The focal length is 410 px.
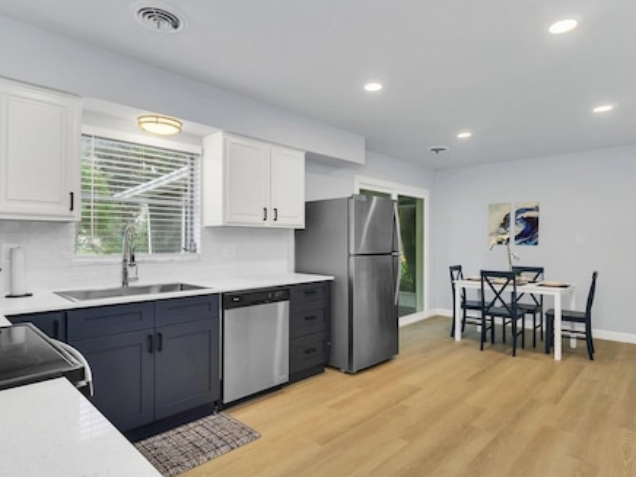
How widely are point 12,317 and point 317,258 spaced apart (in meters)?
2.64

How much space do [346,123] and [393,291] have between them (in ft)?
6.10

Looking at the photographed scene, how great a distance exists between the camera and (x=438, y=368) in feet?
13.4

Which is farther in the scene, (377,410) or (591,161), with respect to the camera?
(591,161)

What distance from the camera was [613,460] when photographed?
7.72ft

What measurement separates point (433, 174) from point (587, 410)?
449 centimetres

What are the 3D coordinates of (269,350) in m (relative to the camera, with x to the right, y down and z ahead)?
(-0.39, 0.91, 3.38)

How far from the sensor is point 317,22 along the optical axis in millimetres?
2380

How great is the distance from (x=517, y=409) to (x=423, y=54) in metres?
2.70

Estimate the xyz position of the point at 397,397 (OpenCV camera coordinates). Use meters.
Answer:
(0.66, 1.30, 3.36)

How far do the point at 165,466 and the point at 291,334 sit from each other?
4.77 ft

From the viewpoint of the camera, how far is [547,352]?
14.8 ft

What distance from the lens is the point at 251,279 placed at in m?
3.77

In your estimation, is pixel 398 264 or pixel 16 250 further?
pixel 398 264

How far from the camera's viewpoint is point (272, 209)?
3.85 m

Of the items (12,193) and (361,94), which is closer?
(12,193)

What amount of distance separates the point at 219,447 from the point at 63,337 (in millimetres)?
1113

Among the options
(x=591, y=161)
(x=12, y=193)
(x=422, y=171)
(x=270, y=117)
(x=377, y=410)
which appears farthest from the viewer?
(x=422, y=171)

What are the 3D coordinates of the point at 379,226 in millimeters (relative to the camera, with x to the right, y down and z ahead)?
(654, -124, 4222)

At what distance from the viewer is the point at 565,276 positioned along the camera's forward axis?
5440mm

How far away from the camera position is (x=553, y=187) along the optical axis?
18.2 feet

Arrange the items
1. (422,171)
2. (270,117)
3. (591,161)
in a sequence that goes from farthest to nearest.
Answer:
(422,171), (591,161), (270,117)

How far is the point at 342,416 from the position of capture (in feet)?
9.87
